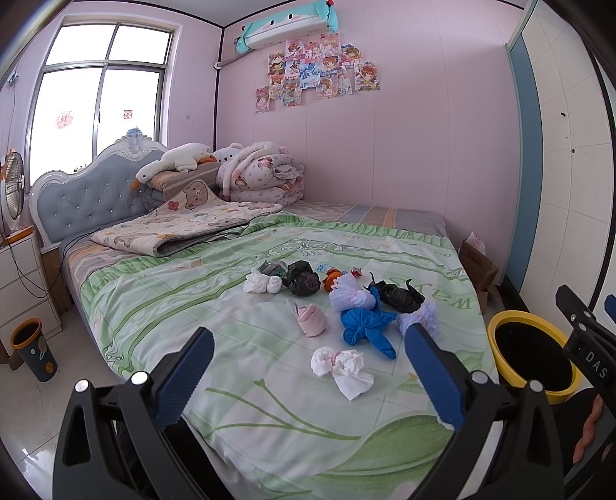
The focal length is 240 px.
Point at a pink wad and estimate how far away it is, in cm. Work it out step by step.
Pixel: (311, 319)
Opposite edges: (297, 320), (319, 307)
Apparent size = √((319 − 297)² + (320 − 307)²) = 26 px
True size ≈ 3.9 cm
Depth = focal length × true size / apparent size = 240 × 3.9 / 26 = 36.0 cm
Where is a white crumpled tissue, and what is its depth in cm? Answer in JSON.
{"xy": [342, 370], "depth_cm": 25.2}
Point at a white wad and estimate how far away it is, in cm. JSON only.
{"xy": [262, 284], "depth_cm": 48.0}
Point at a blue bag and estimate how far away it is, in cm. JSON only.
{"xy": [364, 327], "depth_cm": 33.5}
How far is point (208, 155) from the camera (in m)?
1.837
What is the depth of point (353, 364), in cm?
24.8
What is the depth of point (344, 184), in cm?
187.9
